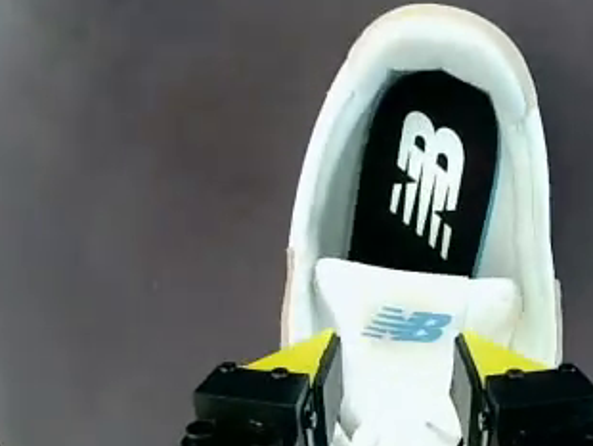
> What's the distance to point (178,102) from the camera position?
24 centimeters from the camera.
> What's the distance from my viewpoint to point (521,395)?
Close to 7 centimeters.
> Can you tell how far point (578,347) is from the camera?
19 centimeters, roughly.
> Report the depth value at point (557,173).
It's 18 centimeters away.
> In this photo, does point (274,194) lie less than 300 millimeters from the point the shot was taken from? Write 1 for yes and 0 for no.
1
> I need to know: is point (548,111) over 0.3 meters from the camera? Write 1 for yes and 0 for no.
0
